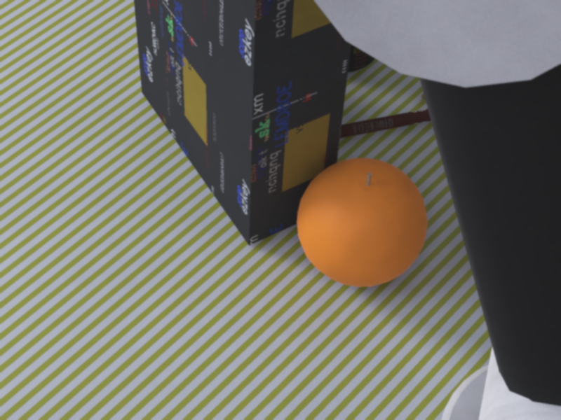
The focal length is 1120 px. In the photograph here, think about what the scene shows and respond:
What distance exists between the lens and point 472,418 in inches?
24.61

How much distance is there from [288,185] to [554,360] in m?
0.26

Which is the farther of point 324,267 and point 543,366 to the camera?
point 324,267

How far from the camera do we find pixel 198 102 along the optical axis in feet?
2.33

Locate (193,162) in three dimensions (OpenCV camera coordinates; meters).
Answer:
(-0.060, -0.032, 0.770)

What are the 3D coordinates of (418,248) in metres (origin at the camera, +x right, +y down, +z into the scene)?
(0.085, 0.023, 0.686)

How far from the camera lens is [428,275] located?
726 mm

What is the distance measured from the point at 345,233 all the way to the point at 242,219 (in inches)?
3.36

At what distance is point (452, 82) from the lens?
1.164 feet

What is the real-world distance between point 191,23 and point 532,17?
36.3 cm

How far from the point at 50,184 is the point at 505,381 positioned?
360 millimetres

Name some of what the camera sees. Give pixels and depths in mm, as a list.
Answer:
- pen (385,123): 794 mm

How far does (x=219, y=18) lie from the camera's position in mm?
619

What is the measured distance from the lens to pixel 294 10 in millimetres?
587

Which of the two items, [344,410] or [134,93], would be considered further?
[134,93]

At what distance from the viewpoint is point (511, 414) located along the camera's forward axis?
20.66 inches

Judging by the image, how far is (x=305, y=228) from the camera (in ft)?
2.25

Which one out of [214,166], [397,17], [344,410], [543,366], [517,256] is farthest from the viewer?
[214,166]
